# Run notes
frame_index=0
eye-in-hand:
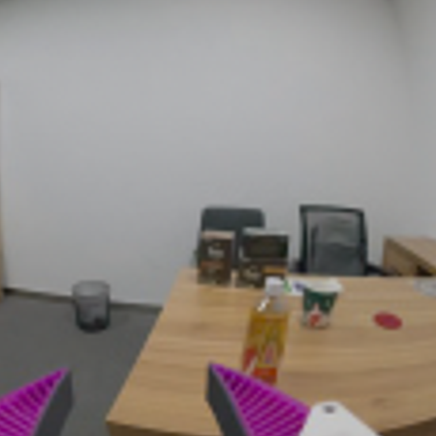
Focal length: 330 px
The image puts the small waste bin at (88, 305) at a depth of 1.93 m.
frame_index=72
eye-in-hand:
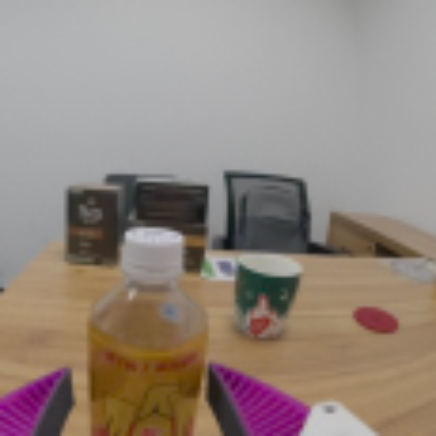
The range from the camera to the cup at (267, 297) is 0.39 m.
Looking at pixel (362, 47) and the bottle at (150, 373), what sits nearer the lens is the bottle at (150, 373).
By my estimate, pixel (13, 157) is 1.56 m from the camera.
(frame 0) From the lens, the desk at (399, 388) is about 0.48 m away.
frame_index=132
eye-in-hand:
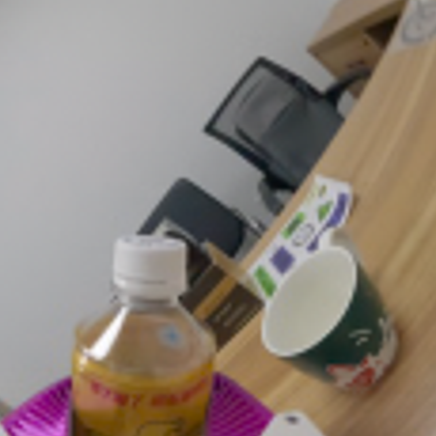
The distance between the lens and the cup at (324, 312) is 0.22 m.
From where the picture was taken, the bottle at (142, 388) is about 0.09 m away.
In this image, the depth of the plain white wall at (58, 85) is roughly 1.40 m.
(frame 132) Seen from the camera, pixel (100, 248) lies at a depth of 1.59 m.
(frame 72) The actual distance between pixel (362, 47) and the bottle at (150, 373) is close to 2.38 m.
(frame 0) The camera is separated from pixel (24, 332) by 1.81 m.
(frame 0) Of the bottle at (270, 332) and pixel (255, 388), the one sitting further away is the bottle at (270, 332).
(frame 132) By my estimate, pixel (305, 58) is 1.60 m from the camera.
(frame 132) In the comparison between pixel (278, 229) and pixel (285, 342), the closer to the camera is pixel (285, 342).
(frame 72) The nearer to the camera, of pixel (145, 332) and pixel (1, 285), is pixel (145, 332).
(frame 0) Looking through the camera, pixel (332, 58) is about 1.98 m away.
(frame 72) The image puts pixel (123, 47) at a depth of 1.58 m.
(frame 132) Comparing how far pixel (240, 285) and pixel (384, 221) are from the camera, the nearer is pixel (384, 221).
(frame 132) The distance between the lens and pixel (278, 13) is 1.53 m.
